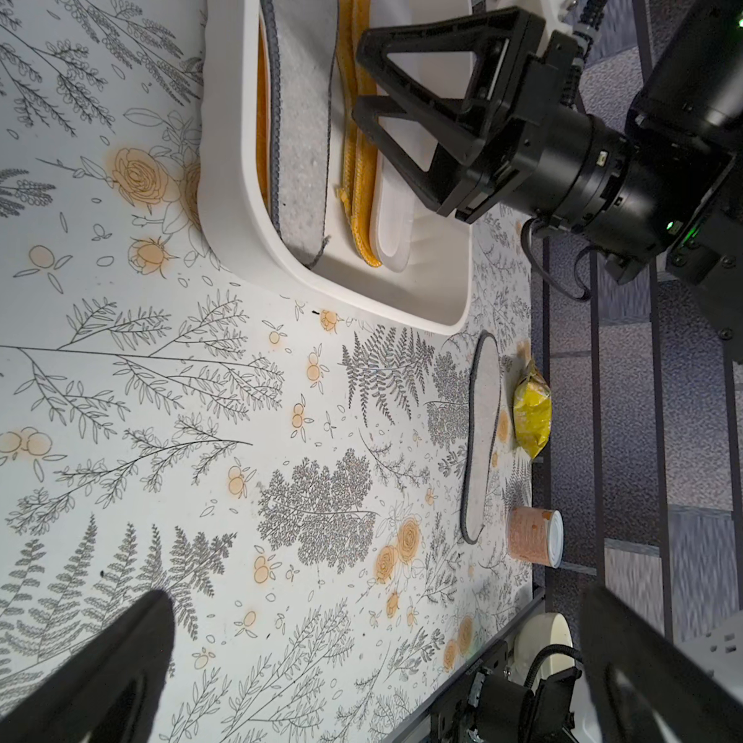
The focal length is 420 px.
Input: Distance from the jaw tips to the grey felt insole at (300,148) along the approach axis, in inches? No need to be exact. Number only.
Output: 11
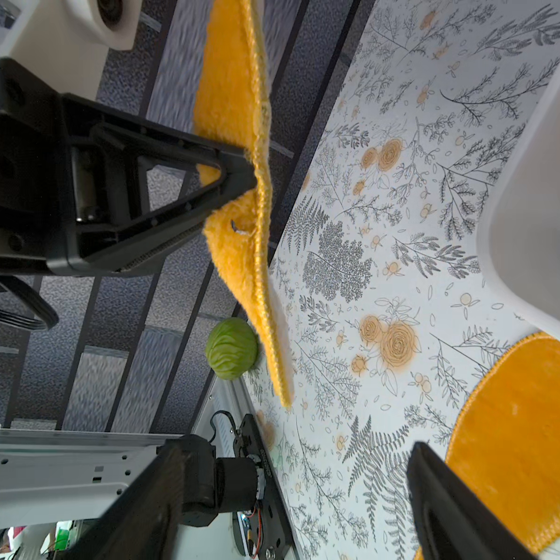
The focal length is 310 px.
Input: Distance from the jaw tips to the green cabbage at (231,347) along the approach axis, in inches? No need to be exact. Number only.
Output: 14
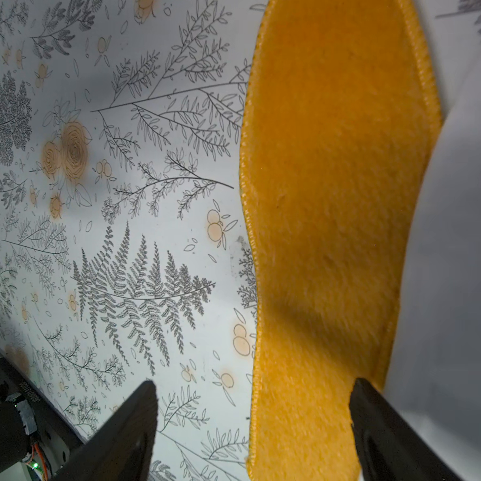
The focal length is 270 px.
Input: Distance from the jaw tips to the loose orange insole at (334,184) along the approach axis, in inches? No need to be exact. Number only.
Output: 2
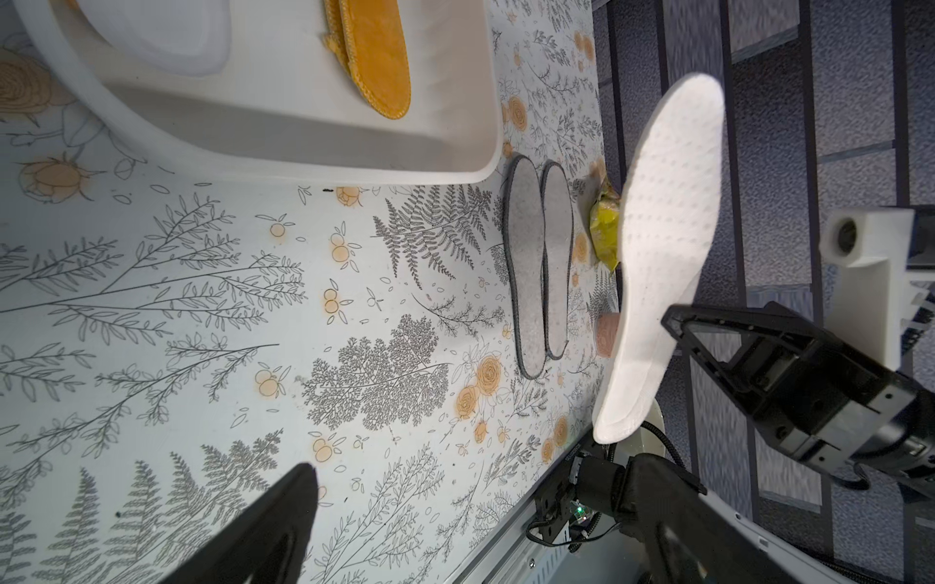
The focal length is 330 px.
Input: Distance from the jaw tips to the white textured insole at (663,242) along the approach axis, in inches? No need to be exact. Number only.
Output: 5
